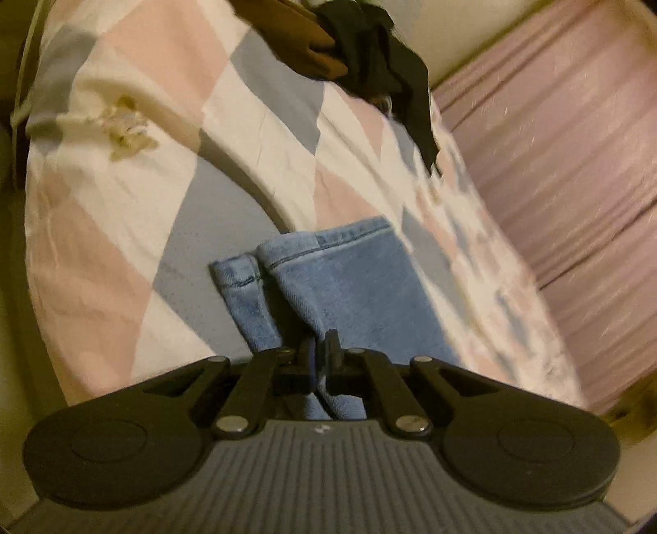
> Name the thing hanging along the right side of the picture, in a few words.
A pink curtain
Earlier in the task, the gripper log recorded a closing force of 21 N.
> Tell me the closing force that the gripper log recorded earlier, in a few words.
21 N
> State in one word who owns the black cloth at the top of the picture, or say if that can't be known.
Unknown
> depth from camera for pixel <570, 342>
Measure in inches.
58.7 in.
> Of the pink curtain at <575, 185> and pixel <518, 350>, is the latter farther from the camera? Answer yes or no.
No.
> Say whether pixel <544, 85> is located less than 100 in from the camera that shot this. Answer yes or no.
Yes.
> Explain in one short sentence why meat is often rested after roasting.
Resting helps the meat keep more of its juices when it is sliced.
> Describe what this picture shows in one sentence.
A robot gripper is positioned over folded blue denim on a bed with a pink, grey and white geometric-patterned cover, with brown and black cloth items farther back and pink fabric hanging on the right.
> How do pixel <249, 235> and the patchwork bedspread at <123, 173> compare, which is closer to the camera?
The patchwork bedspread at <123, 173>.
